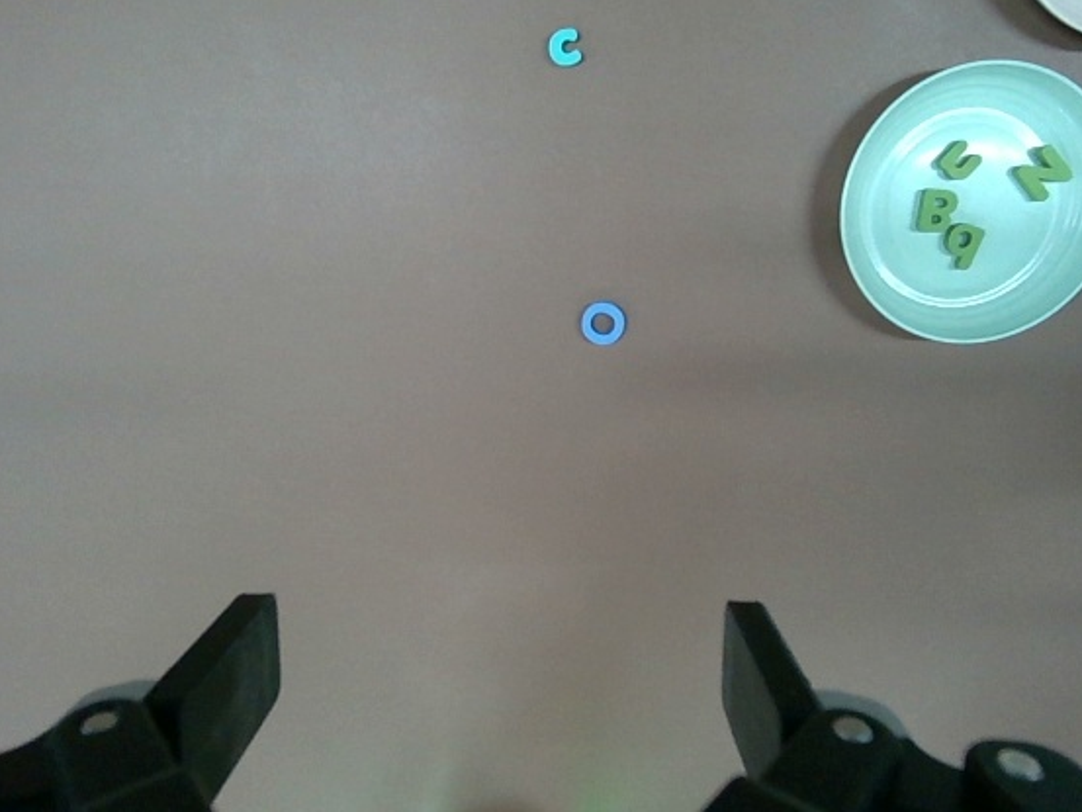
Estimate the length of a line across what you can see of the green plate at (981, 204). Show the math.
Actual size ≈ 19.8 cm
Edges: (982, 61), (982, 341)
Apparent size = 341 - 61 = 280 px
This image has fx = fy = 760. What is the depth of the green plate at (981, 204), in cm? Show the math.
Distance from the camera = focal length × actual size / apparent size = 760 × 19.8 / 280 = 53.7 cm
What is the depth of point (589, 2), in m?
0.535
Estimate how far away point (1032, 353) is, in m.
0.585
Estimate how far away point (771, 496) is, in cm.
61.7
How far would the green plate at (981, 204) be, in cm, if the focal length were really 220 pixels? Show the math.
Distance from the camera = focal length × actual size / apparent size = 220 × 19.8 / 280 = 15.6 cm
